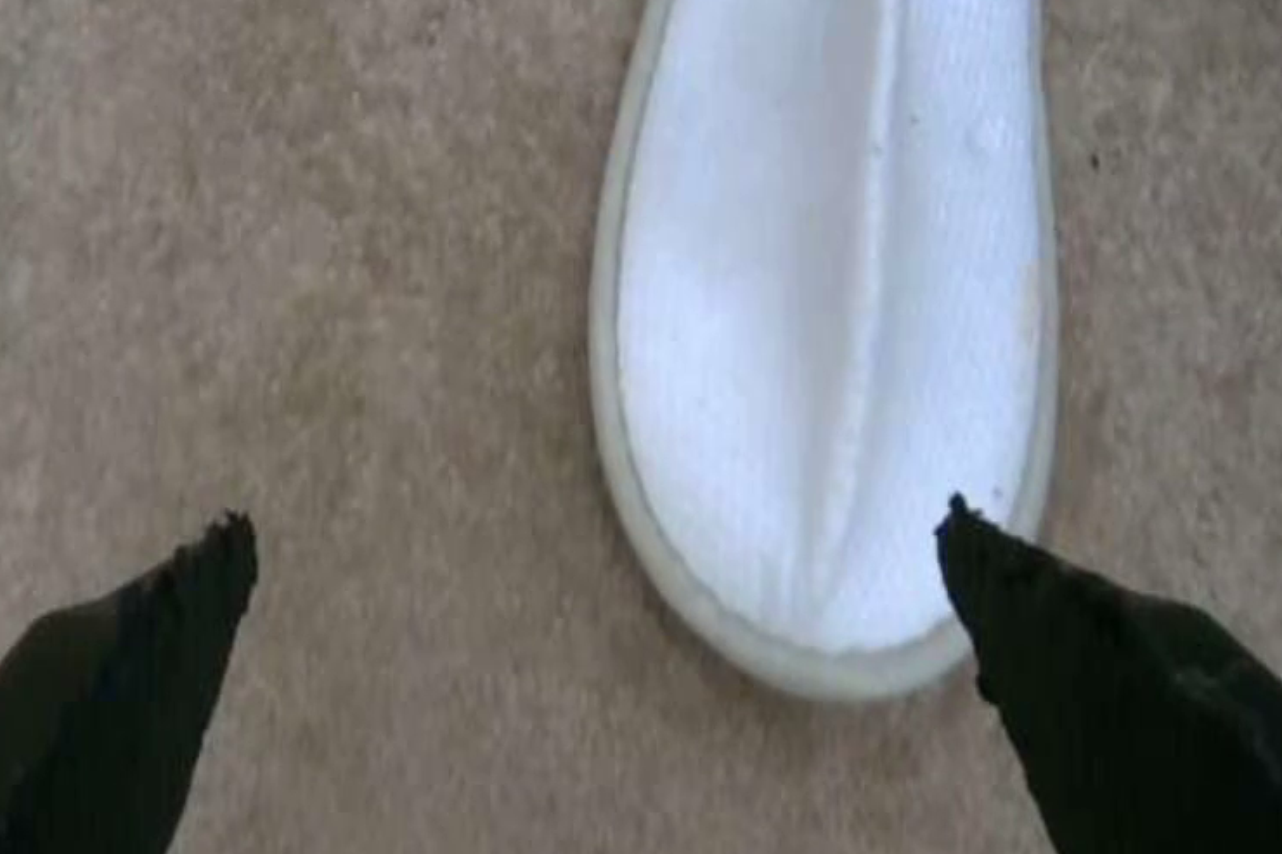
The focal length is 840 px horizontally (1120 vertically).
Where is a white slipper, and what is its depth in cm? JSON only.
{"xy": [835, 271], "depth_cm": 20.2}
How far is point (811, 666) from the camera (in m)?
0.191
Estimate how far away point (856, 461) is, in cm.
19.6
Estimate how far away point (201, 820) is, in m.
0.202
